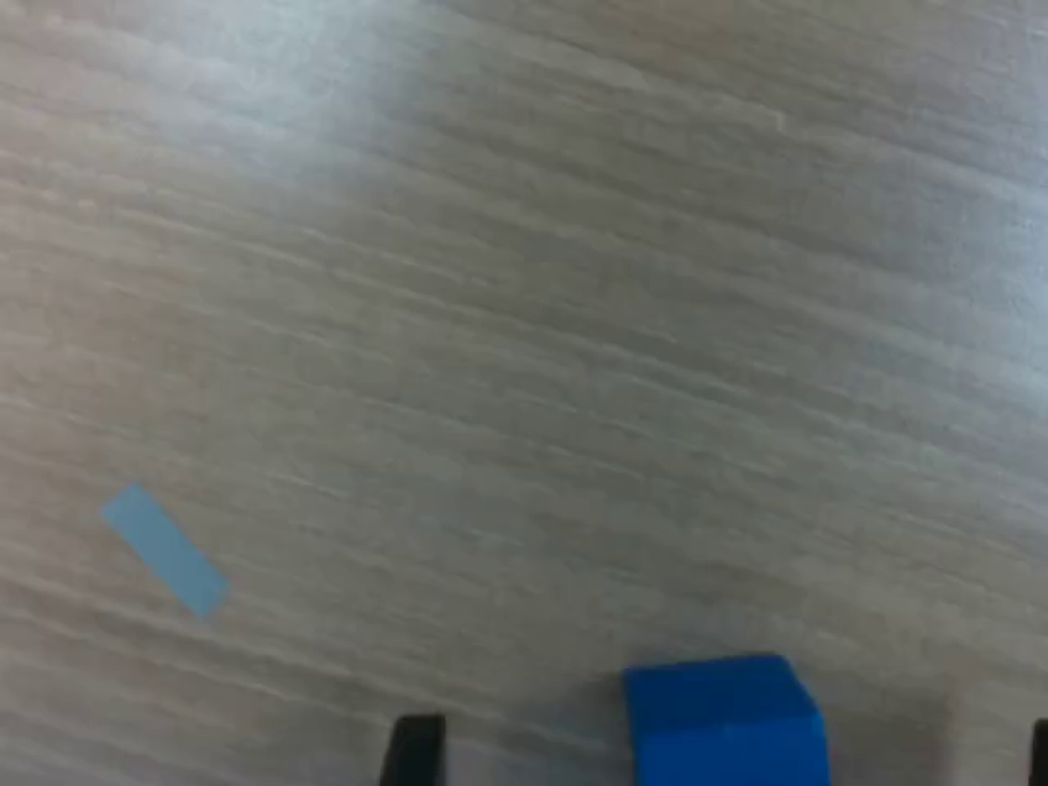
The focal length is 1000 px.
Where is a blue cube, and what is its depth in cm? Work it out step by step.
Pixel: (737, 721)
Edge pixels: (633, 735), (820, 717)
Size in the image = sqrt((820 - 633)**2 + (735 - 717)**2) = 188 px
Physical size ~ 2.6 cm
Distance from the camera = focal length * physical size / size in the image = 1000 * 2.6 / 188 = 13.8 cm
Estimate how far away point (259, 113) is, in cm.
15.5
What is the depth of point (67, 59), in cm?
15.5
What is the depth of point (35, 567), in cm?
16.1
